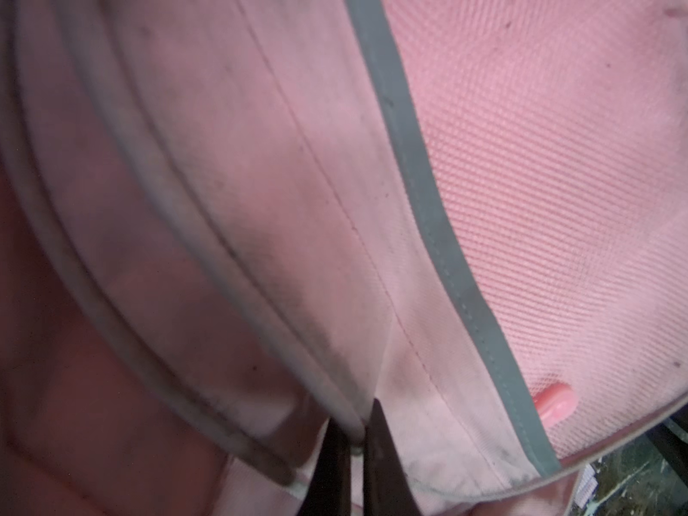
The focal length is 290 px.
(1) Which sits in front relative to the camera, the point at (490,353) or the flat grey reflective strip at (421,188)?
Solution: the flat grey reflective strip at (421,188)
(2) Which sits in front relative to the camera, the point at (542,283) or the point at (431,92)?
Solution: the point at (431,92)
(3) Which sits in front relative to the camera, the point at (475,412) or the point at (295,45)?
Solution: the point at (295,45)
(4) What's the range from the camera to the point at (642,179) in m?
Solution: about 0.091m
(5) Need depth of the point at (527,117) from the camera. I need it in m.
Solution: about 0.079m
